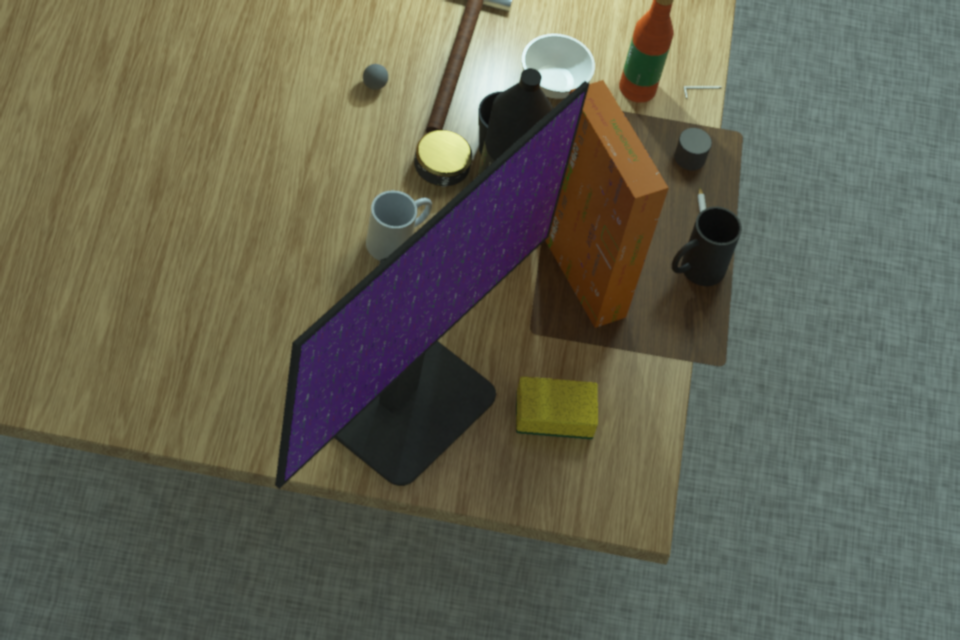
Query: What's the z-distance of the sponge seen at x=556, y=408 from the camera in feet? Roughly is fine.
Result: 11
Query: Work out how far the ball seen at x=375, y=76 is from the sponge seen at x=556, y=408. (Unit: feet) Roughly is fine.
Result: 2
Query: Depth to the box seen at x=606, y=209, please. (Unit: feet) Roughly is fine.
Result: 11
